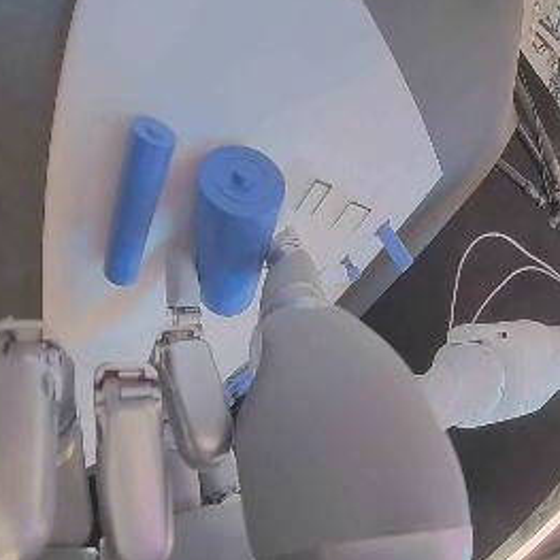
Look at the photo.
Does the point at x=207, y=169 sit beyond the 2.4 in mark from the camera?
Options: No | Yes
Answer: Yes
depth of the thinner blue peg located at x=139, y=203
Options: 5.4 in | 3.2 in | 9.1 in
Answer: 3.2 in
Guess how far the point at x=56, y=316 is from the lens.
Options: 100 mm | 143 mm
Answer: 100 mm
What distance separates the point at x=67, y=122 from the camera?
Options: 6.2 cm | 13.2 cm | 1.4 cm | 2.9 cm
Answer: 6.2 cm
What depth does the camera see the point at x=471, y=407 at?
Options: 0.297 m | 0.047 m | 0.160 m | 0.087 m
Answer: 0.297 m
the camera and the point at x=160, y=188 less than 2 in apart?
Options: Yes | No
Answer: No
